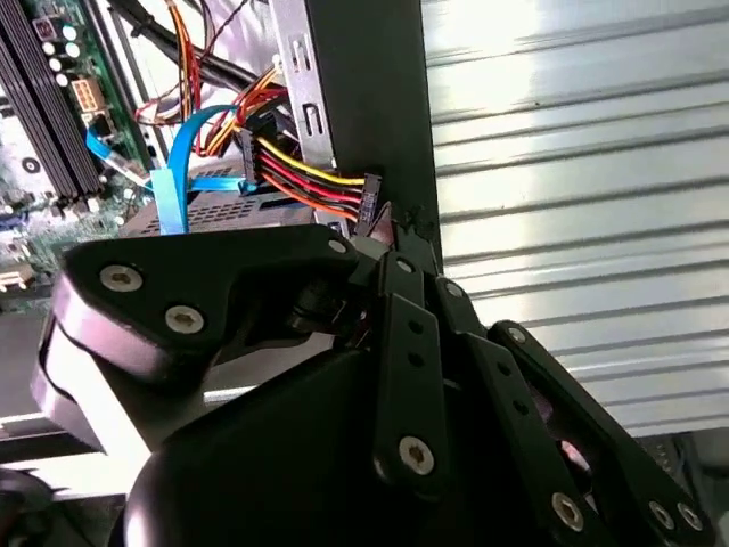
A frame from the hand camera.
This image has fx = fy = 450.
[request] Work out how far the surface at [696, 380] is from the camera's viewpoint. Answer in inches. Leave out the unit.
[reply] 17.8
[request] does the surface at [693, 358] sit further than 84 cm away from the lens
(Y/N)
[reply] N
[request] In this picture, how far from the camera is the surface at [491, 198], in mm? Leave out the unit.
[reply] 359
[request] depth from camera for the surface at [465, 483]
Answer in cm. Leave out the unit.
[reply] 7.4
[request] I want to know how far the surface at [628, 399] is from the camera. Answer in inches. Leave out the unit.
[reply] 18.3
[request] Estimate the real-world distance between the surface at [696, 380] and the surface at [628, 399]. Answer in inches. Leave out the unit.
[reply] 2.7
